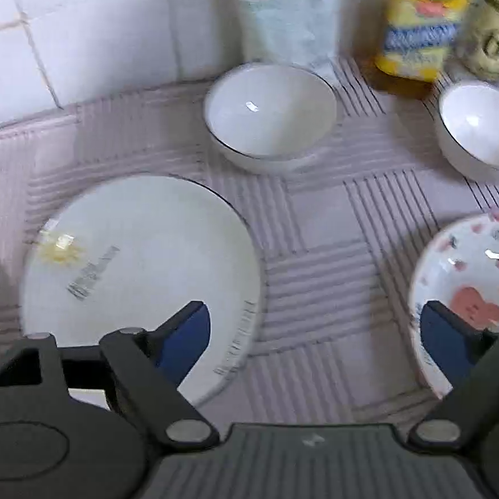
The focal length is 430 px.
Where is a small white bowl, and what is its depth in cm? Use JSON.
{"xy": [269, 118], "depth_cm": 42.6}
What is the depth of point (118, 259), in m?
0.34
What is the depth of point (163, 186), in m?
0.36
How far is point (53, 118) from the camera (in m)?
0.43
